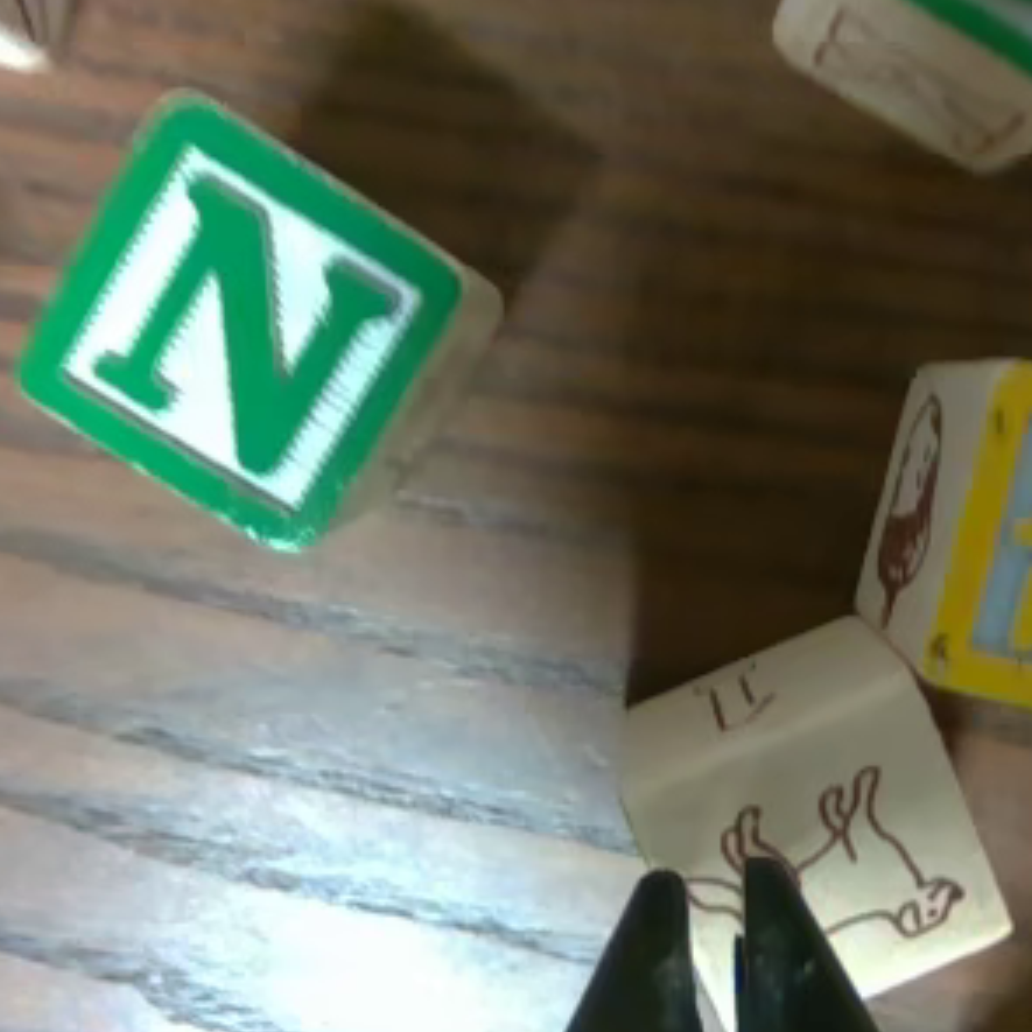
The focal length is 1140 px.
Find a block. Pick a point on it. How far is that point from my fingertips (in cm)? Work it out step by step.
Where the fingertips would meet: at (679, 971), depth ≈ 9.5 cm
Block: at (260, 337), depth ≈ 9.6 cm
Forward = object depth − fingertip depth = 9.6 − 9.5 = 0.1 cm
Right of the fingertips ≈ -3.6 cm
Down from the fingertips ≈ -5.3 cm
Total distance = √(forward² + right² + down²) = √(0.1² + (-3.6)² + (-5.3)²) = 6.4 cm
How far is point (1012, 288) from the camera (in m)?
0.13
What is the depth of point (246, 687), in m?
0.13
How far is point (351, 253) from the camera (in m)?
0.10
